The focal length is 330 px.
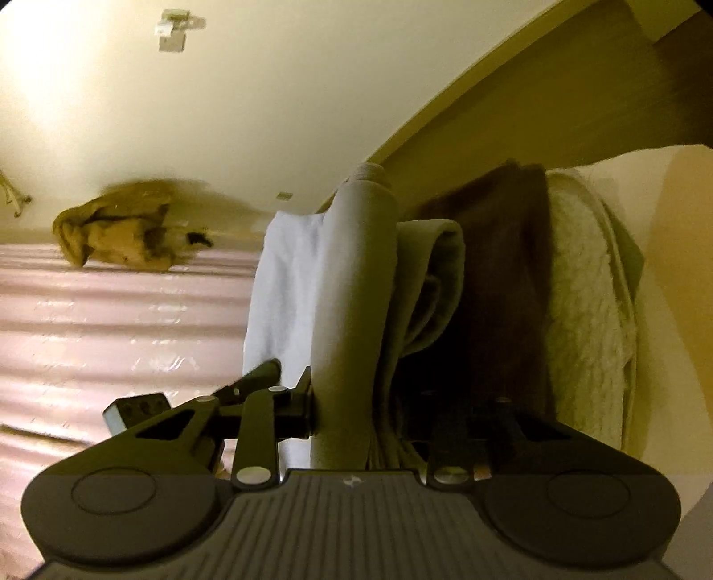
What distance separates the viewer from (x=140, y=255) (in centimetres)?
133.3

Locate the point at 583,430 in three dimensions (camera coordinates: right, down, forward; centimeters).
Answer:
(12.1, 6.6, 13.7)

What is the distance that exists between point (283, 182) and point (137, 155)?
0.80 metres

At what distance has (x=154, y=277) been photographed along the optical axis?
1.58 meters

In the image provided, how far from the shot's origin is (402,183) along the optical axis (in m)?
1.43

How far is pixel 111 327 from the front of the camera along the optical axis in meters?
1.47

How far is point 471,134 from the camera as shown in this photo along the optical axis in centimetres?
104.5

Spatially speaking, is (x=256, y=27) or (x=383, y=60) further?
(x=383, y=60)

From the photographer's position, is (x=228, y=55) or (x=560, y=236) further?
(x=228, y=55)

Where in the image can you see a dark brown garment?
(490, 277)

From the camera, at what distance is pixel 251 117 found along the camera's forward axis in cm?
114.3

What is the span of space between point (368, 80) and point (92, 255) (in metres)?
1.54

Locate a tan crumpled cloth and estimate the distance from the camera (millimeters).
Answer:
[125, 237], 1273 millimeters

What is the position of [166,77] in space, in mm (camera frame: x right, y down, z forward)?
(-657, -791, 825)

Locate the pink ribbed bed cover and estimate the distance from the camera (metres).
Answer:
[112, 321], 1.471 metres

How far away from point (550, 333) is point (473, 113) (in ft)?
3.83

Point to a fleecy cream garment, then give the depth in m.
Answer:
(588,312), 0.149 m

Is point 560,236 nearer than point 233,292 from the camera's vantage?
Yes

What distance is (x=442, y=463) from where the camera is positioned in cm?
6.2

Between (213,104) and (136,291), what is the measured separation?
1102 mm

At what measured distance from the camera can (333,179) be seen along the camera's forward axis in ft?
5.59
